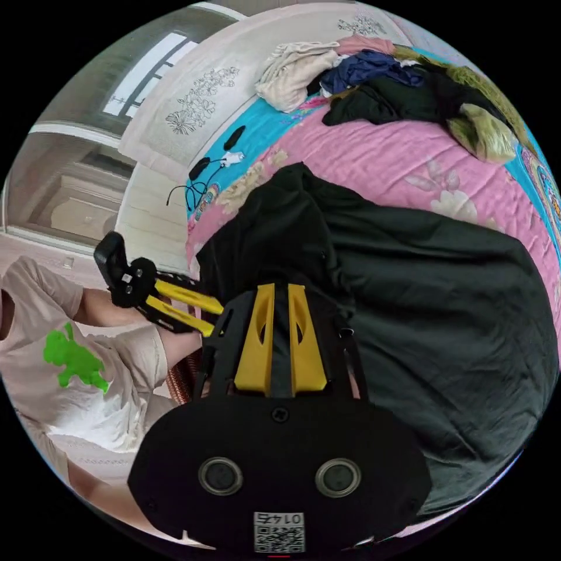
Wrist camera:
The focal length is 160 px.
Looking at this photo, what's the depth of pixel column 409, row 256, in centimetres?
About 17.4 centimetres from the camera.
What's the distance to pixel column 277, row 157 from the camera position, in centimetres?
Pixel column 277, row 157 sits about 37.3 centimetres away.
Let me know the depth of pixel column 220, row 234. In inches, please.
Somewhere near 15.2 inches.
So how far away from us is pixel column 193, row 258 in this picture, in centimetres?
53.4 centimetres, roughly.
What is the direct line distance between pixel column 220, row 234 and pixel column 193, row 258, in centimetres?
It comes to 22.0 centimetres.
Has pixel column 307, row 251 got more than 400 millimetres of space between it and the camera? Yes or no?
no
